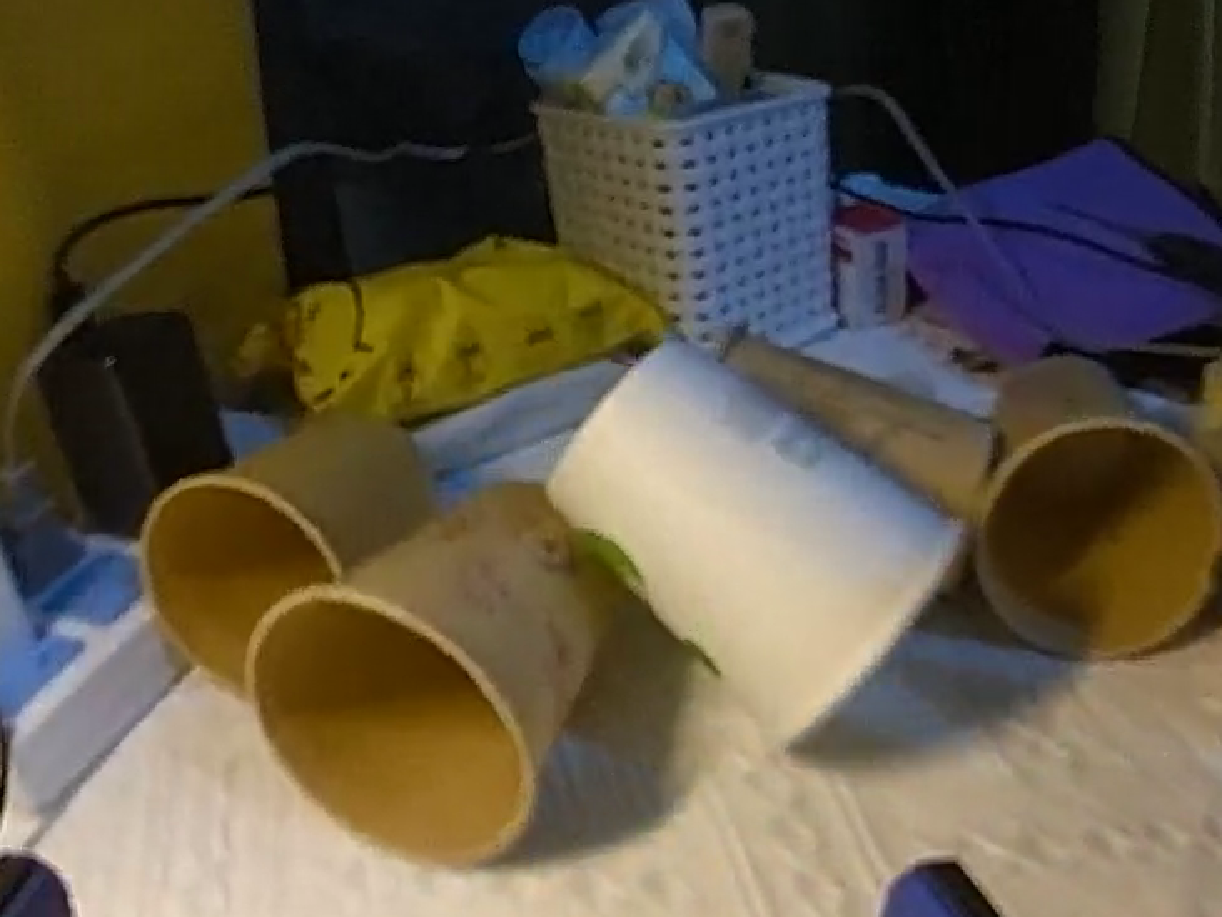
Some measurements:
Tip to tip, the white cup located at [758, 538] measures about 0.083m.
To grasp the white cup located at [758, 538], the gripper must open about 0.057m.
The direct distance between the white basket located at [711, 206] and the yellow tissue pack located at [414, 341] works out to 0.131m.
The segment joining the white cup located at [758, 538] and the tan paper cup located at [414, 689] has a length of 0.097m.
